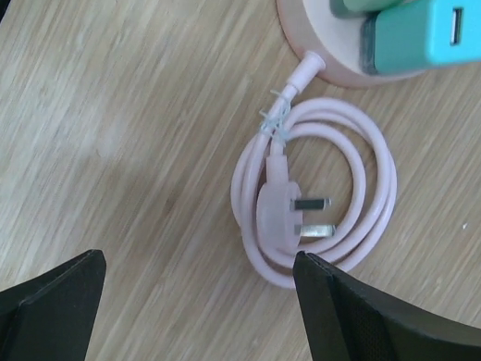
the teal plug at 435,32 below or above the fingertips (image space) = above
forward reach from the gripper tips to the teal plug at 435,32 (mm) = 55
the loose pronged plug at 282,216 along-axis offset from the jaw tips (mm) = 37
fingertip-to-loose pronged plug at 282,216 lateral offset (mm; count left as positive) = -42
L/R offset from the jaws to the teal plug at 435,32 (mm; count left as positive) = -87
